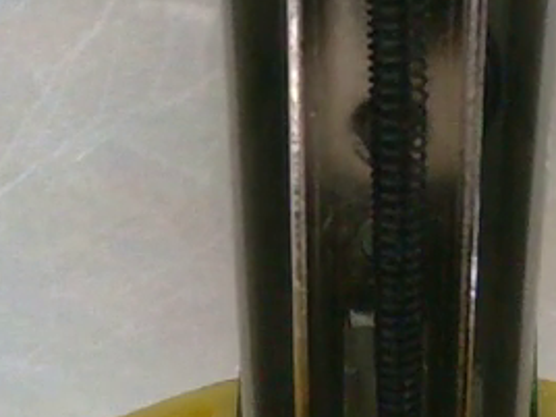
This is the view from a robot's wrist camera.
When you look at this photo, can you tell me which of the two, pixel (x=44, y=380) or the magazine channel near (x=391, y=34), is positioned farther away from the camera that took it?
Pixel (x=44, y=380)
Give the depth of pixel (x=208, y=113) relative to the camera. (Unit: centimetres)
Approx. 10.0 cm
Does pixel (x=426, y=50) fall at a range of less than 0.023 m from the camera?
No
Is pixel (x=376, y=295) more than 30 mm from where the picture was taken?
Yes
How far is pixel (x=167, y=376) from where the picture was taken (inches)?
Approx. 4.9 in
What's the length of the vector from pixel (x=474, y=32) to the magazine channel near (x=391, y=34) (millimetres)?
Approx. 5 mm
